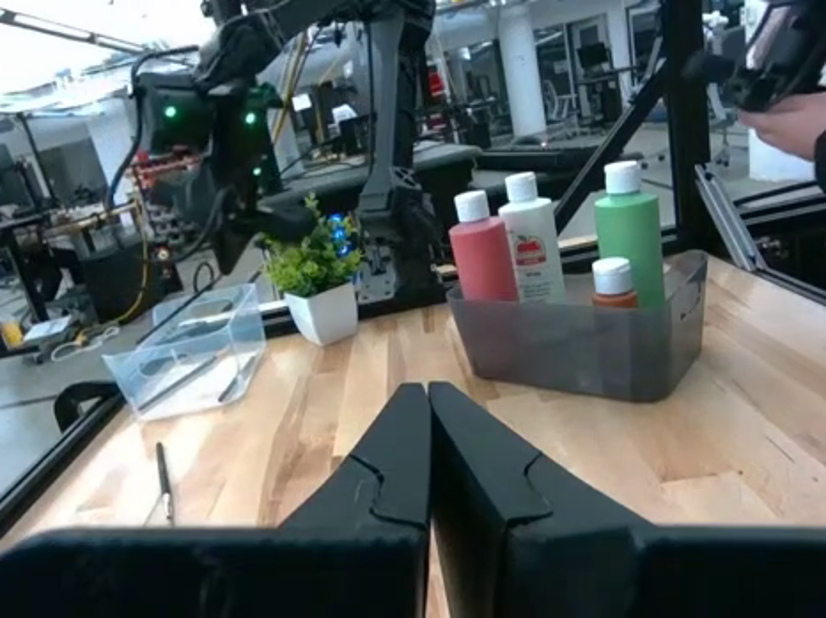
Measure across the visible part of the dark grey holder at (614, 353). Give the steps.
Real span ~ 19.7 cm
Edges: (468, 357), (703, 321)
Apparent span = sqrt((703 - 468)**2 + (357 - 321)**2) = 238 px
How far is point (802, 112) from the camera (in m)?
0.42
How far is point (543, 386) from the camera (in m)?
0.49
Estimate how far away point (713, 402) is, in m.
0.42
